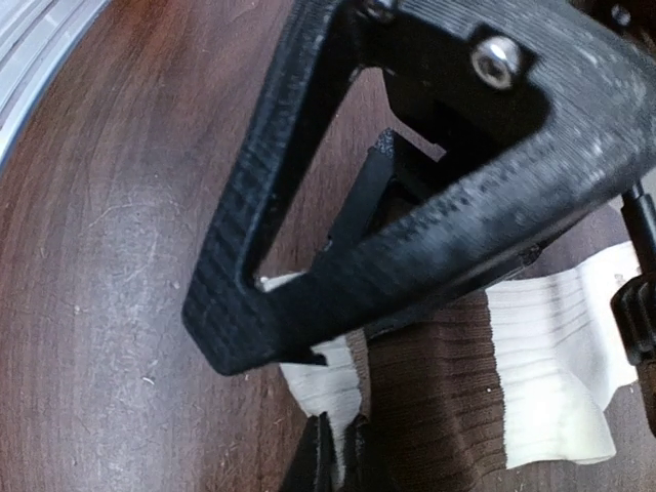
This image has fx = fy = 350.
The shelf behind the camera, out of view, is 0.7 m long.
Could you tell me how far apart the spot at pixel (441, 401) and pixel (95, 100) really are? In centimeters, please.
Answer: Roughly 18.5 centimetres in a straight line.
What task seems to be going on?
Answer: A robot gripper seems to be handling a piece of ribbed fabric on a table.
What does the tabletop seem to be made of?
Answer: It seems to be made of wood or a wood-look laminate.
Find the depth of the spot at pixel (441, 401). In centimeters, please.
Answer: Its depth is about 10.5 centimetres.
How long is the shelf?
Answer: The shelf is 0.7 m long.
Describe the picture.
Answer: Black gripper parts reach over a brown and white ribbed cloth item lying on a dark brown wood-grain table, with a clear plastic-looking edge in the top left corner.
